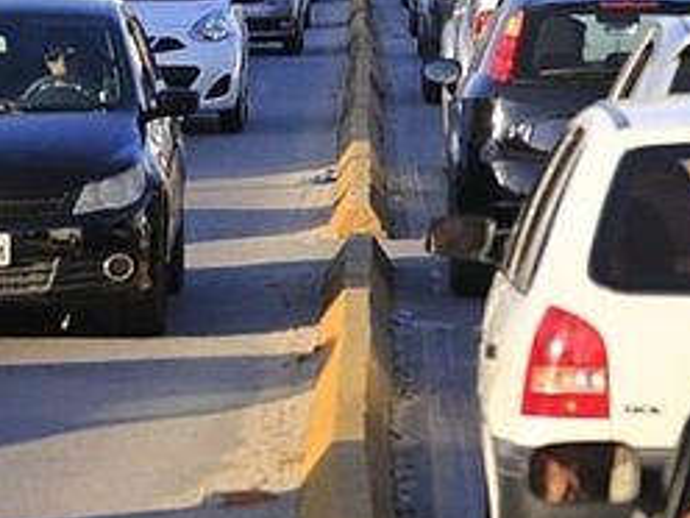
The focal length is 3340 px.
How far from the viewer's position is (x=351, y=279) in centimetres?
1599

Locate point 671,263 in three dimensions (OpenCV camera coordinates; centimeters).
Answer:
(81, 1, 827)

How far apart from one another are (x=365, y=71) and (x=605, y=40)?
16.5 meters

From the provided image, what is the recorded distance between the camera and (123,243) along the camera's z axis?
15.1 metres

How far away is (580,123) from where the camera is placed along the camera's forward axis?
9044mm

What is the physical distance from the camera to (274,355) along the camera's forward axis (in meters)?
15.2

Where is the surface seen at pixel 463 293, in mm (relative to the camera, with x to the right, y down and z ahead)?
(598, 176, 16904)

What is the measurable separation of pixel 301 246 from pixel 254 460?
24.6ft

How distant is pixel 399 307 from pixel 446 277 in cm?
105

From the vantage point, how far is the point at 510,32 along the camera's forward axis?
16595 mm

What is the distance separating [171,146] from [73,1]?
0.93m

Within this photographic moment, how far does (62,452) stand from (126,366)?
2.33m

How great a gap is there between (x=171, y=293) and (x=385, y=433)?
15.7 feet

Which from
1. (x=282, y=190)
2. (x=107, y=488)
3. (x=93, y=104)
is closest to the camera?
(x=107, y=488)

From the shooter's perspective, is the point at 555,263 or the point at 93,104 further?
the point at 93,104

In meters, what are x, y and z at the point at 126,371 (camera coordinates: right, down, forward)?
(-0.96, 0.49, 14.67)

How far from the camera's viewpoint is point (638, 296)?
8147 millimetres

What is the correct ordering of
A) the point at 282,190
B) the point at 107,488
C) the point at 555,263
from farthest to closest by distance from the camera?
the point at 282,190, the point at 107,488, the point at 555,263

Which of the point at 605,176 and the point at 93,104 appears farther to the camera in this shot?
the point at 93,104

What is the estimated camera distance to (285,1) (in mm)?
40085

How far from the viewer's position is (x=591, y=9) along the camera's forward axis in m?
16.5

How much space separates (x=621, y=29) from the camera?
16646 mm
